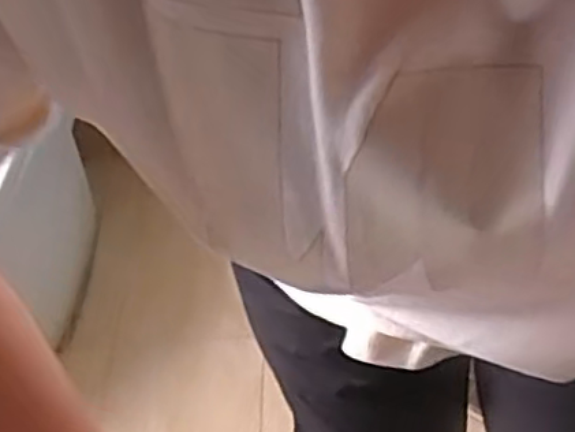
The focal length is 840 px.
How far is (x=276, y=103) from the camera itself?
10.20 inches

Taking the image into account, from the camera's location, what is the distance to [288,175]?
10.77 inches

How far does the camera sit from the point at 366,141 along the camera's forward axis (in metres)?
0.250

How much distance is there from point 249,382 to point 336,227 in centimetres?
130.6

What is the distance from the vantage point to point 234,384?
155.9 cm

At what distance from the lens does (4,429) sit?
0.336 meters

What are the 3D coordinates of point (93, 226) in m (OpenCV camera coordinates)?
(-0.469, 0.029, 2.018)

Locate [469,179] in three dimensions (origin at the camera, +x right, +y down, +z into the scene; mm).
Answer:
(54, -10, 258)

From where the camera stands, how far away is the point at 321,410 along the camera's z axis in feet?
2.334

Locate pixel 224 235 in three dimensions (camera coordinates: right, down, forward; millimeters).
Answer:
(-25, 9, 333)

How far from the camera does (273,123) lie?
26.4 centimetres

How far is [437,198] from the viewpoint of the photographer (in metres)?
0.259

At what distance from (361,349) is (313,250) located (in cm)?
21.6

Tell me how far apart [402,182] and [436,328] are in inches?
8.21

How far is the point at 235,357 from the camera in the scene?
1.606m
